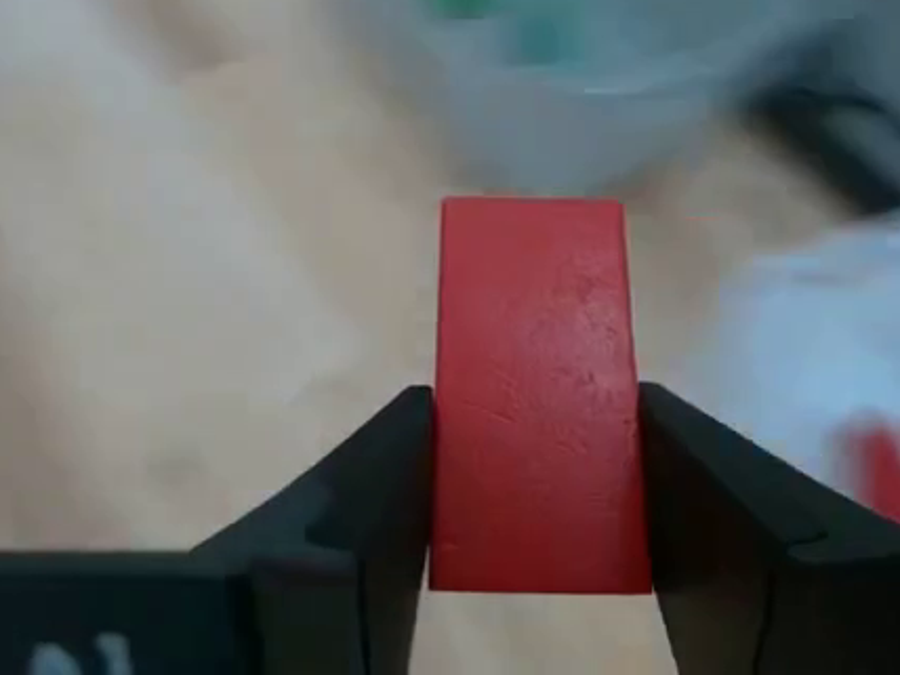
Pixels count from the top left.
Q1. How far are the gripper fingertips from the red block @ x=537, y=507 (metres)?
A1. Measured at the fingertips, my distance to the red block @ x=537, y=507 is 0.020 m.

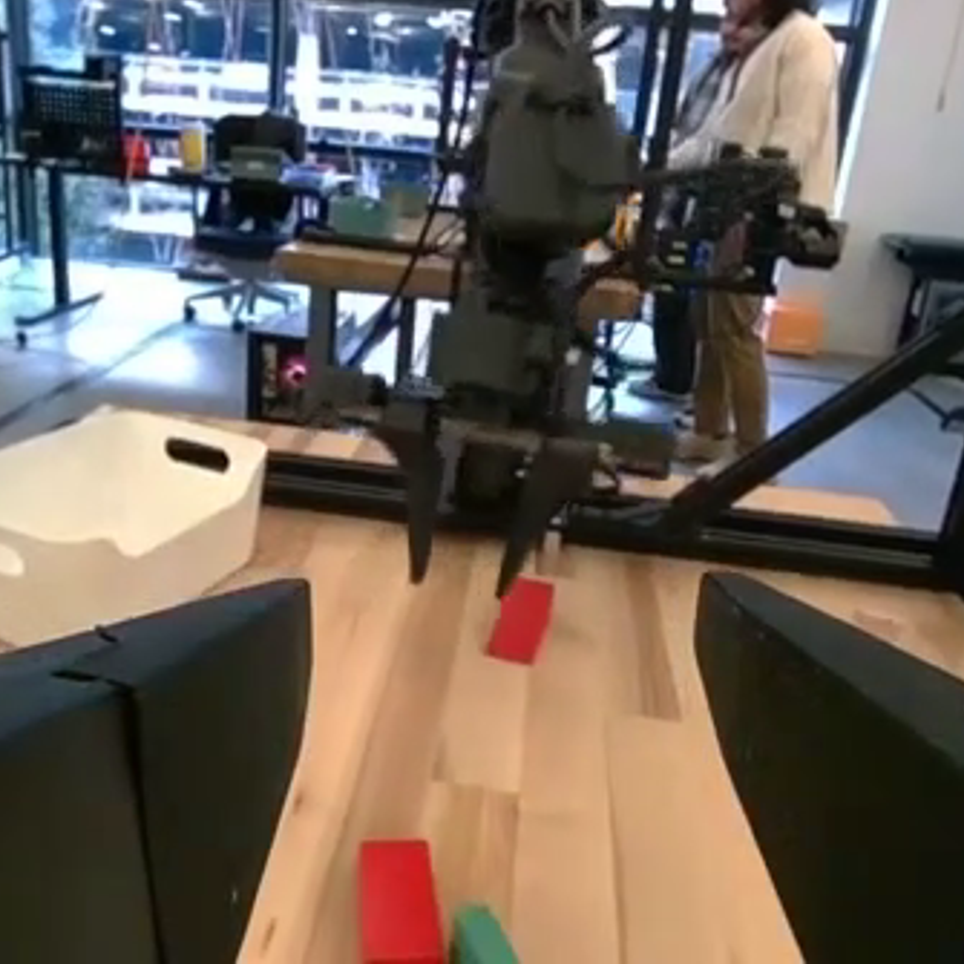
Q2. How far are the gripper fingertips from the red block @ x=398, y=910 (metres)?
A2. Measured at the fingertips, my distance to the red block @ x=398, y=910 is 0.302 m.

